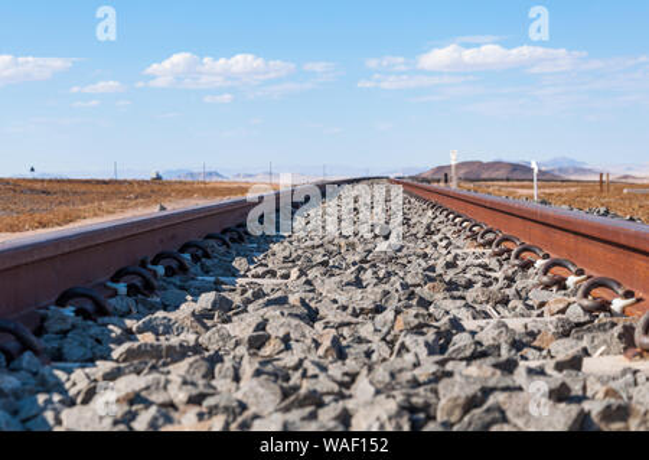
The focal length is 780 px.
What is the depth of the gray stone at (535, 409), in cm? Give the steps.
Endpoints: (495, 399), (583, 419)
Real size ≈ 29.2 cm
Apparent size = √((583 - 495)² + (419 - 399)²) = 90 px
Depth = focal length · real size / apparent size = 780 · 29.2 / 90 = 253.1 cm
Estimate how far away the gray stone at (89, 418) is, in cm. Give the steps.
Endpoints: (60, 418), (112, 419)
Real size ≈ 17.3 cm
Apparent size = √((112 - 60)² + (419 - 418)²) = 52 px
Depth = focal length · real size / apparent size = 780 · 17.3 / 52 = 259.5 cm
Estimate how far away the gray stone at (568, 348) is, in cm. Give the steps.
Endpoints: (548, 349), (583, 345)
Real size ≈ 16.1 cm
Apparent size = √((583 - 548)² + (349 - 345)²) = 35 px
Depth = focal length · real size / apparent size = 780 · 16.1 / 35 = 358.8 cm
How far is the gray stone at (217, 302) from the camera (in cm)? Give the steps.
Endpoints: (196, 300), (233, 302)
Real size ≈ 20.8 cm
Apparent size = √((233 - 196)² + (302 - 300)²) = 37 px
Depth = focal length · real size / apparent size = 780 · 20.8 / 37 = 438.5 cm
